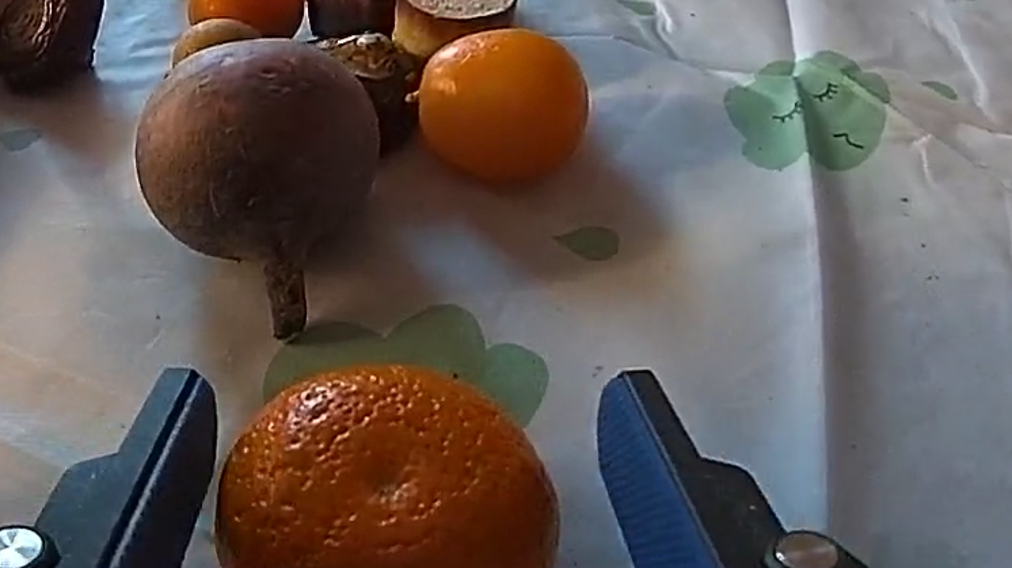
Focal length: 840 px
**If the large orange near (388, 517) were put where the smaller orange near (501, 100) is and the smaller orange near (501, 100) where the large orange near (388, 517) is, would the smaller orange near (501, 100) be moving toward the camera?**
yes

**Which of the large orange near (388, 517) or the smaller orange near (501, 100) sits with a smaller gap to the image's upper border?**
the smaller orange

